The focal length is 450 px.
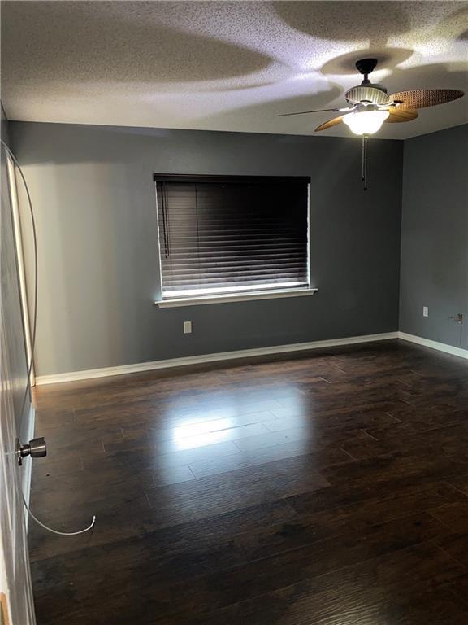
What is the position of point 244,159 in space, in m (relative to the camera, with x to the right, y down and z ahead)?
(0.10, -1.50, 4.45)

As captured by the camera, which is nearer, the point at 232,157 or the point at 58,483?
the point at 58,483

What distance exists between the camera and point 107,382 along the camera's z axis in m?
4.05

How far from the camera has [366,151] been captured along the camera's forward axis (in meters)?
4.87

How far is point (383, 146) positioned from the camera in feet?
16.2

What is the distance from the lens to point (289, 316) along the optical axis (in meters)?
4.87

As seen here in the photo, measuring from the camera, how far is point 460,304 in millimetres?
4547

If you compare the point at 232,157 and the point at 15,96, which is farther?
the point at 232,157

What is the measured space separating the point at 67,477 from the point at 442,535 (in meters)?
1.90

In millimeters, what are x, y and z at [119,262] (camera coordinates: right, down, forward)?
(-1051, -460, 4184)

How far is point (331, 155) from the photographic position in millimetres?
4762

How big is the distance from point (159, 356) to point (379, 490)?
2643mm

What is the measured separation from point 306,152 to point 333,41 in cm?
237

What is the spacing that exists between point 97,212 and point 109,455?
223cm

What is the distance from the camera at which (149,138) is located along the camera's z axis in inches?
162

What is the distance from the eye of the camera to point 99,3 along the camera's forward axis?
1.88 m

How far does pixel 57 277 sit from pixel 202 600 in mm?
3080

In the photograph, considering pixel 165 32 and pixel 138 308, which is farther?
pixel 138 308

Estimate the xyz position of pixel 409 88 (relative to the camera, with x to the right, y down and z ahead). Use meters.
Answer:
(1.24, -1.58, 3.21)

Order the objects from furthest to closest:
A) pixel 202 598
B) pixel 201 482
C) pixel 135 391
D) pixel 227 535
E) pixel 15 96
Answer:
1. pixel 135 391
2. pixel 15 96
3. pixel 201 482
4. pixel 227 535
5. pixel 202 598

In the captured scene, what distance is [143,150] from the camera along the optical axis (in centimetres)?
411

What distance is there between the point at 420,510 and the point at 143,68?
276 cm

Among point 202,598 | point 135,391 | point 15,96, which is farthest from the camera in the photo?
point 135,391
